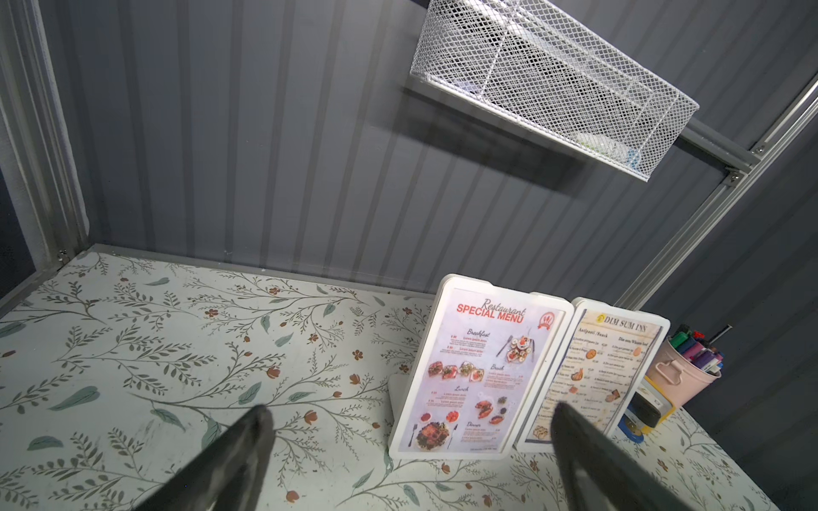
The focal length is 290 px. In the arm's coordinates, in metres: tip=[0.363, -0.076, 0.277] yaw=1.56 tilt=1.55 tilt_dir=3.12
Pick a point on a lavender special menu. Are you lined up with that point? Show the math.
Lavender special menu: at (478, 376)
Where the gripper would land if lowered straight down: below the picture
Gap right in the picture: about 0.129 m
Gap up in the picture: about 0.158 m
Picture right, in the arm's axes = (cos(yaw), sin(yaw)) = (cos(1.56), sin(1.56)) = (0.011, 1.000)
Picture up, in the arm's axes = (-sin(yaw), cos(yaw)) = (-1.000, 0.011)
Move = gap right * picture right + gap up * picture up = 0.129 * (0.011, 1.000) + 0.158 * (-1.000, 0.011) = (-0.157, 0.131) m
Target = tip + move = (0.363, -0.076) + (-0.157, 0.131) = (0.206, 0.055) m
Distance to move = sqrt((-0.157)^2 + 0.131^2) = 0.204 m
Lined up (within 0.02 m)? 0.204 >= 0.02, so no
